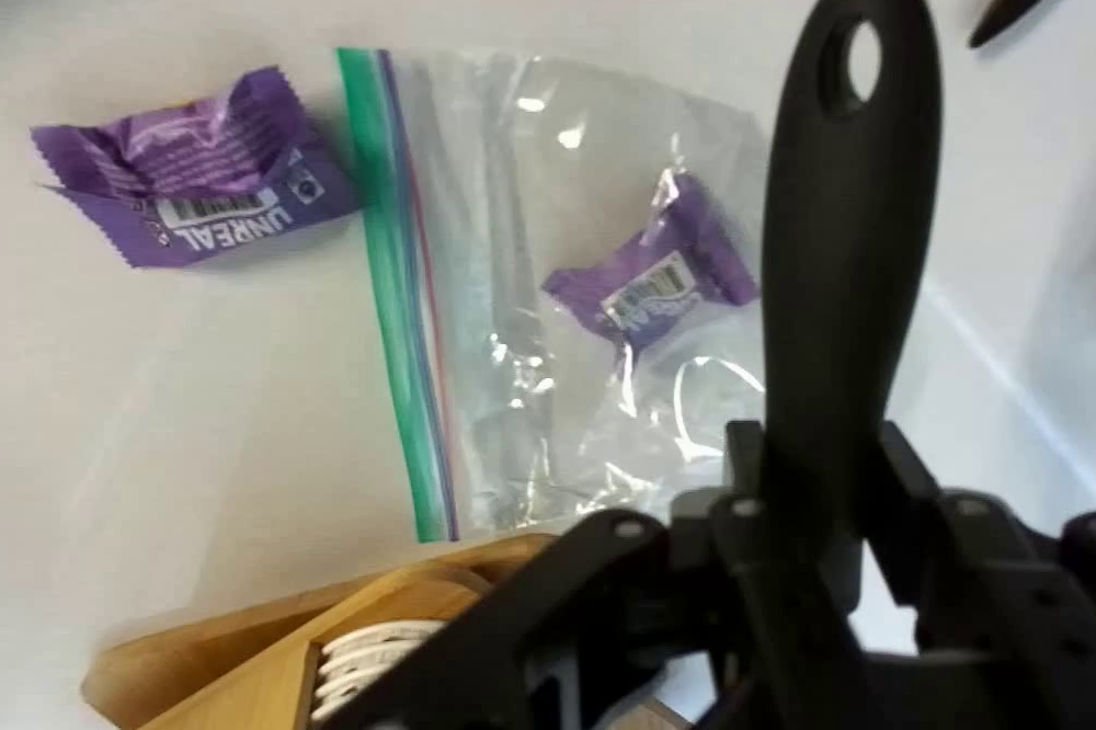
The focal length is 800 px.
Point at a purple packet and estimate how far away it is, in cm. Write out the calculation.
Position in the image: (205, 175)
Endpoints: (77, 205), (321, 141)
Apparent span = √((321 - 77)² + (205 - 141)²) = 252 px
Real span ≈ 6.8 cm
Depth = focal length × real span / apparent span = 800 × 6.8 / 252 = 21.6 cm
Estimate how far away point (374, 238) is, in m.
0.252
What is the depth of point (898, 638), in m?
0.437
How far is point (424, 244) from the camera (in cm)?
25.8
